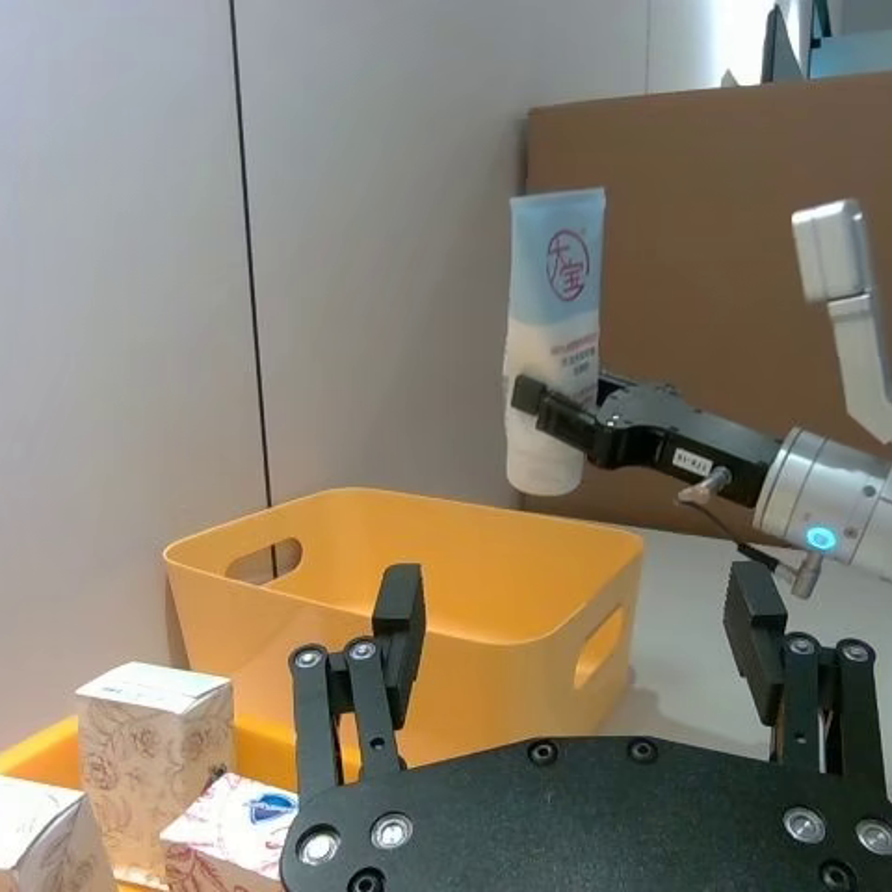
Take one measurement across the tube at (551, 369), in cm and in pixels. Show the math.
Physical span ≈ 17.4 cm
Edge pixels: (547, 495), (557, 194)
Span in the image = sqrt((557 - 547)^2 + (495 - 194)^2) = 301 px
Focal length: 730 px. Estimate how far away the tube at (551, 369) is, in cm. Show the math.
Depth = focal length * physical span / span in the image = 730 * 17.4 / 301 = 42.2 cm
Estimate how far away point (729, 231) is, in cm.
81.2
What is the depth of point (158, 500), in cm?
48.8
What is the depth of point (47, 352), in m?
0.411
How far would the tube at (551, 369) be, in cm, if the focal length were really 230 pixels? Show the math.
Depth = focal length * physical span / span in the image = 230 * 17.4 / 301 = 13.3 cm
